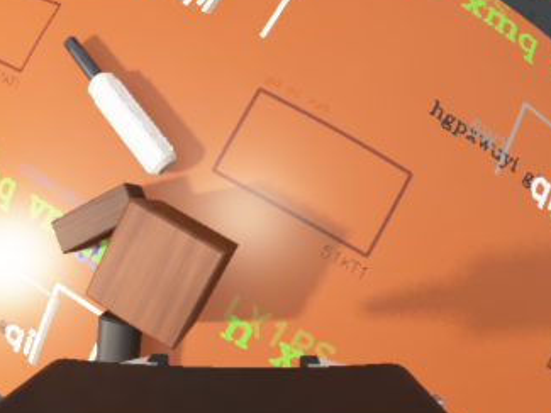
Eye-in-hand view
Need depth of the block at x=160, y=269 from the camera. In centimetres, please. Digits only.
18.2

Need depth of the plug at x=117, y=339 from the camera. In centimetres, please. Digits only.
20.7

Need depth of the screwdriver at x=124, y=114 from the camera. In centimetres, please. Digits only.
22.0

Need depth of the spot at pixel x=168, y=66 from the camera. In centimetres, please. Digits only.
24.0

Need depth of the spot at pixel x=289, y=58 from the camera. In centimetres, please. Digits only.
23.9

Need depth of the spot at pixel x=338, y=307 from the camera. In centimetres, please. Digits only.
23.5

